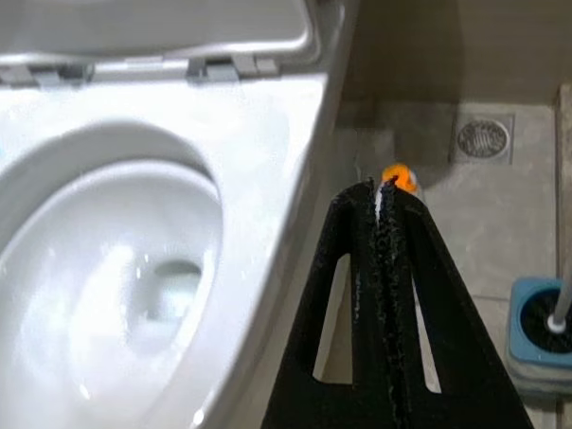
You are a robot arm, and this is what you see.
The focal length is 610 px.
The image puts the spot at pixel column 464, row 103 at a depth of 0.997 m.
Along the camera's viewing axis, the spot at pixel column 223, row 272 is 0.495 m out.
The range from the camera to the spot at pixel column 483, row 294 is 0.829 m.
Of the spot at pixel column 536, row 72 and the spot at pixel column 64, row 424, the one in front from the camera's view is the spot at pixel column 64, row 424.
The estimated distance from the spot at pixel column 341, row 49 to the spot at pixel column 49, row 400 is 0.450 m.
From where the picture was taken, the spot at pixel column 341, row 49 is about 0.600 m away.
